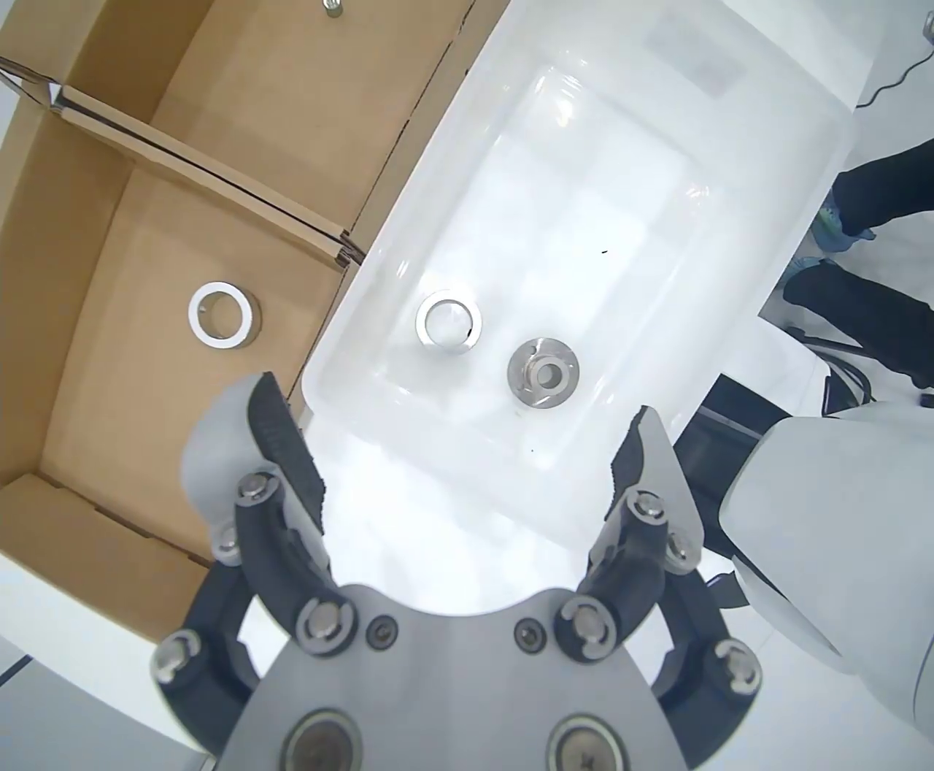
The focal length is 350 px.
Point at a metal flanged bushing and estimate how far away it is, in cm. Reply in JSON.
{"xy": [202, 306], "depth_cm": 26.0}
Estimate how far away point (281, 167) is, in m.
0.257
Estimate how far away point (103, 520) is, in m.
0.282
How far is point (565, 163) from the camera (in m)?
0.259
